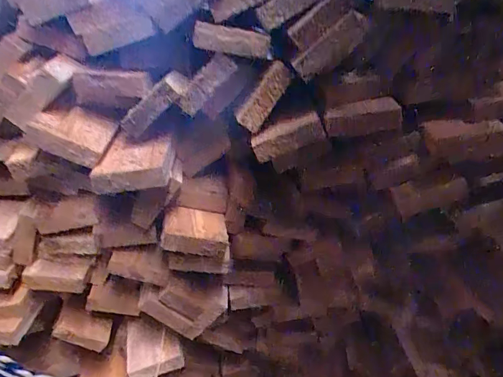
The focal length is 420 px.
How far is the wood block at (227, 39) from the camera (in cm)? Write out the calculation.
Opposite edges: (193, 33), (270, 48)
True size ~ 6.4 cm
Size in pixels = sqrt((270 - 193)**2 + (48 - 33)**2) = 78 px
Depth = focal length * true size / size in pixels = 420 * 6.4 / 78 = 34.5 cm
